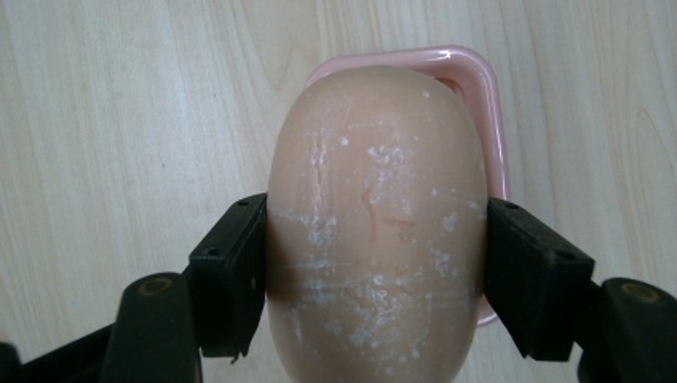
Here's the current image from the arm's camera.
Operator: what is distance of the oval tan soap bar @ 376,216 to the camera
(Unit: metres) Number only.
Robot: 0.072
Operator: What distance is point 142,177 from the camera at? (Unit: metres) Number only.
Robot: 0.181
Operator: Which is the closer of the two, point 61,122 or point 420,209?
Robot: point 420,209
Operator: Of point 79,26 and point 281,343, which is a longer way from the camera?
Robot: point 79,26
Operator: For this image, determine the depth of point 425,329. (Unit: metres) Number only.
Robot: 0.073
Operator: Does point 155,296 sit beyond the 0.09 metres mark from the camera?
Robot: No.
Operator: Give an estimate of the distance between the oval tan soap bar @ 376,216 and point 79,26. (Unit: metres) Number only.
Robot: 0.201
